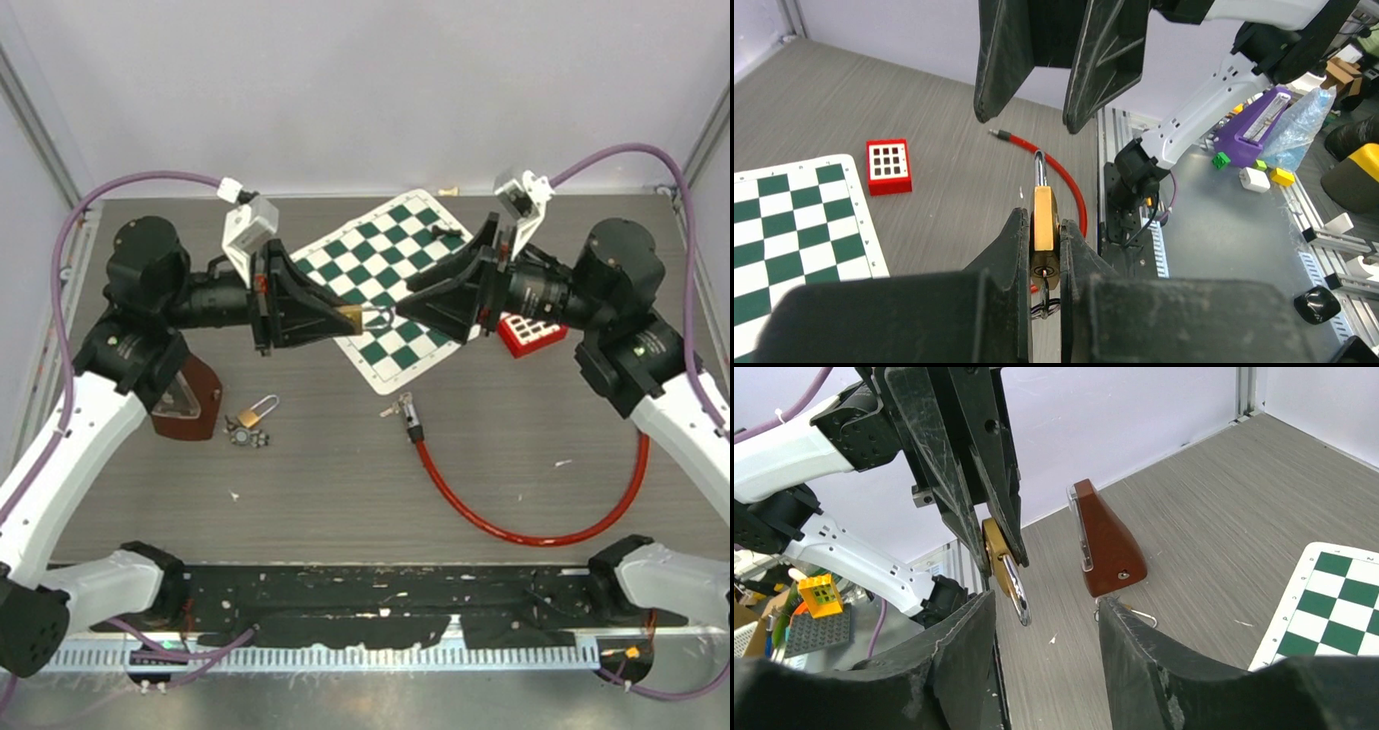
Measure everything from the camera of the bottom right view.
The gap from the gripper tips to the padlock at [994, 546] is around 0.052 m.
